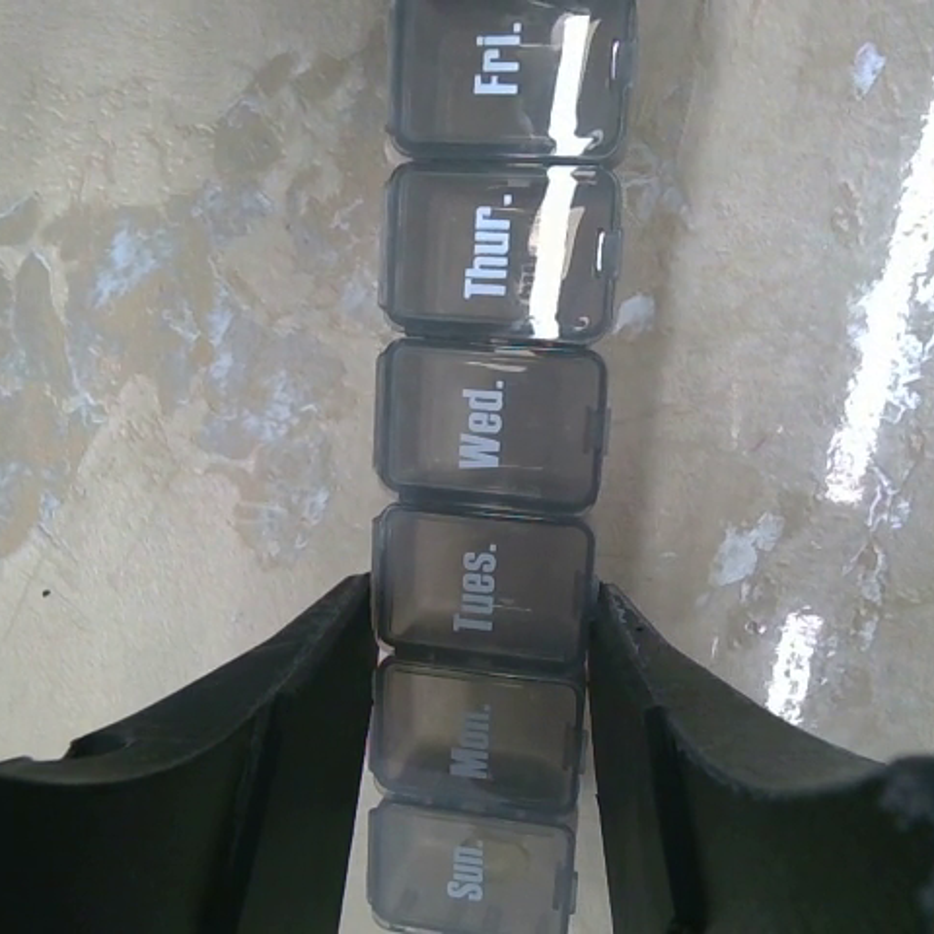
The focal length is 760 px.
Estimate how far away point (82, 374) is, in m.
0.200
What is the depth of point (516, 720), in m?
0.135
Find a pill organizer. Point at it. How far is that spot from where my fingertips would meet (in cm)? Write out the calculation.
Where the fingertips would meet: at (482, 598), depth ≈ 14.8 cm
Pill organizer: at (458, 874), depth ≈ 14.0 cm
Ahead = object depth - fingertip depth = 14.0 - 14.8 = -0.8 cm
Right of the fingertips ≈ -0.4 cm
Down from the fingertips ≈ 5.0 cm
Straight-line distance = √(ahead² + right² + down²) = √((-0.8)² + (-0.4)² + 5.0²) = 5.1 cm
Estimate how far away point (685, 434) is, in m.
0.172
